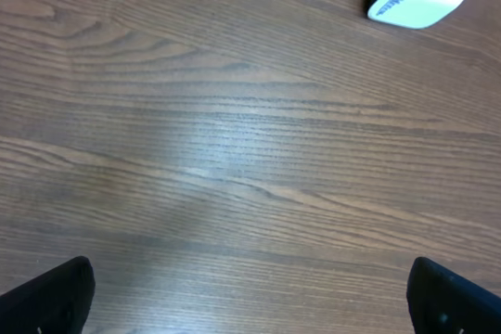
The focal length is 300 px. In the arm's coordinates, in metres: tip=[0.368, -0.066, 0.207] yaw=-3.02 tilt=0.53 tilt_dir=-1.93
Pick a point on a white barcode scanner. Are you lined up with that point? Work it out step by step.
White barcode scanner: at (414, 14)
Going straight down, the gripper lands at: (188, 202)
Gap right in the image ≈ 0.239 m
Gap up in the image ≈ 0.207 m
Image right, in the arm's axes = (cos(yaw), sin(yaw)) = (cos(-3.02), sin(-3.02)) = (-0.993, -0.121)
Image up, in the arm's axes = (-sin(yaw), cos(yaw)) = (0.121, -0.993)
Move = gap right × image right + gap up × image up = 0.239 × (-0.993, -0.121) + 0.207 × (0.121, -0.993) = (-0.212, -0.234) m
Goal = tip + move = (0.368, -0.066) + (-0.212, -0.234) = (0.156, -0.300) m
Distance to move = √((-0.212)² + (-0.234)²) = 0.316 m
Lined up (within 0.02 m)? 0.316 ≥ 0.02, so no
